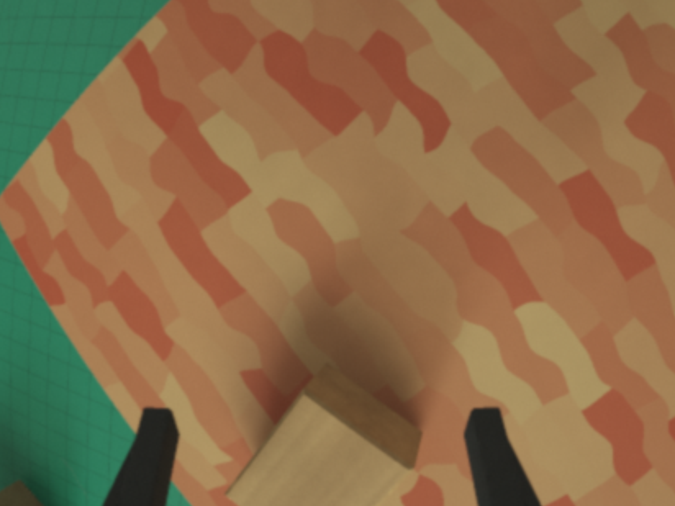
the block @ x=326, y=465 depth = 13.7 cm.
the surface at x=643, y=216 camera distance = 13.6 cm.
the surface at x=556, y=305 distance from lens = 14.4 cm.
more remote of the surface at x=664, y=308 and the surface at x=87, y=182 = The surface at x=87, y=182.
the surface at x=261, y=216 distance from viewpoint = 16.1 cm.
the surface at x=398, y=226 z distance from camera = 15.2 cm.
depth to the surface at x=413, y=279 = 15.3 cm.
